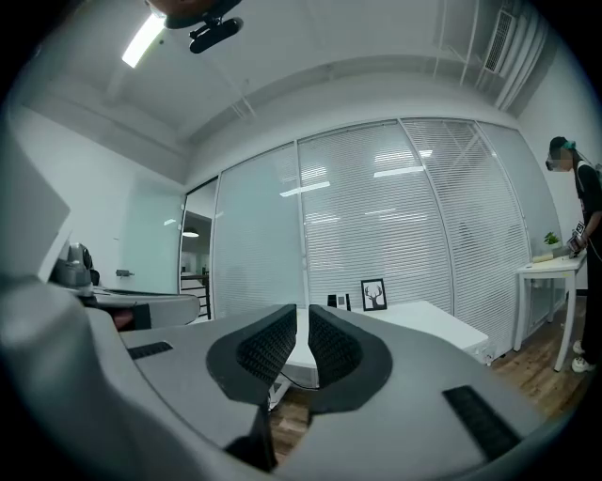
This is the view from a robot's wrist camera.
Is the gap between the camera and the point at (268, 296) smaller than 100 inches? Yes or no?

yes

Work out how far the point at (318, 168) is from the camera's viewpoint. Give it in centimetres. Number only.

122.5

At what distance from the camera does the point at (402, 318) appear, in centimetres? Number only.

61.0

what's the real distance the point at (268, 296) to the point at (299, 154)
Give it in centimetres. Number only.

139.2

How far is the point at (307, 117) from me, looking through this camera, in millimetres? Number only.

1392

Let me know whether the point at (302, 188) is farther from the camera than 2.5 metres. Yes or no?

no

